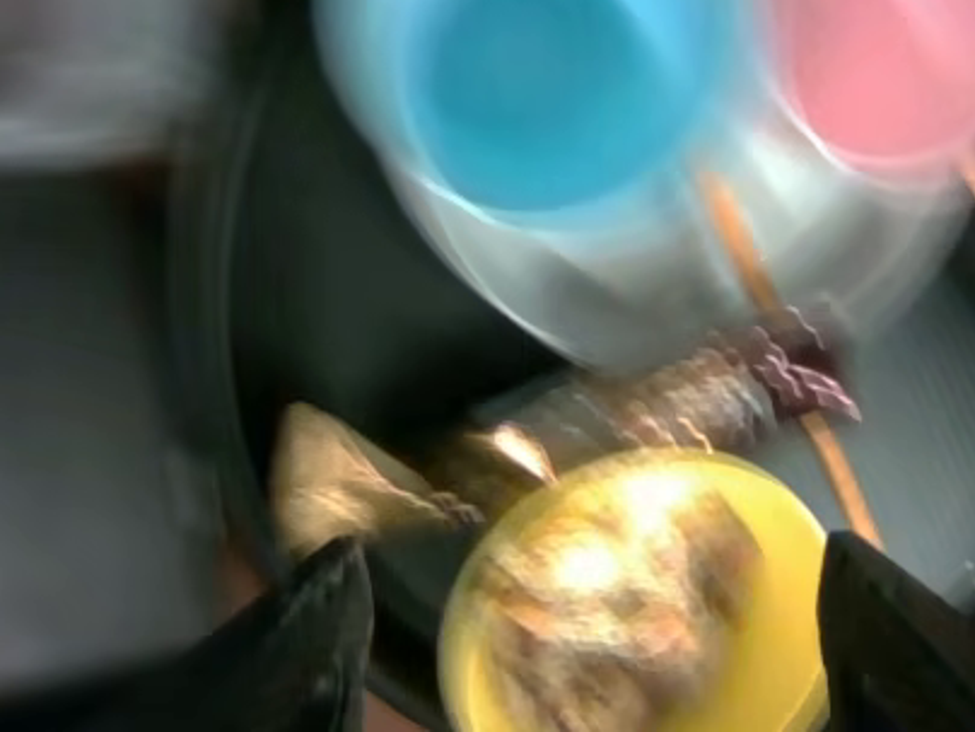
[request] In standard pixel coordinates, does the light-blue cup @ (536, 10) have a larger x-coordinate than the chopstick @ (730, 223)?
[reply] no
[request] Where, right or left, would the black tray @ (327, 317) be in a left-right mirrored copy of the picture?
[reply] right
[request] If the image is covered over from the bottom upward, is the chopstick @ (730, 223) hidden before the light-blue cup @ (536, 10)?
[reply] yes
[request] If someone blew on the yellow bowl @ (768, 696) from the side facing the middle of the photo, which way would it drift in the image, right or left?
[reply] right
